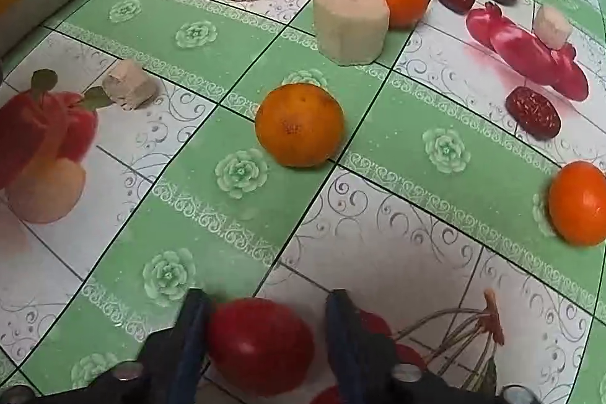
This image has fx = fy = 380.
how far and which way, in camera directions (left/right, up/down, forward/back), is the large orange near 298,121 from the tomato near 260,345?
1.3 centimetres right, 6.7 centimetres up, 2.8 centimetres forward
Is a finger opening of 8 centimetres too small for the large orange near 298,121? (yes/no)
No
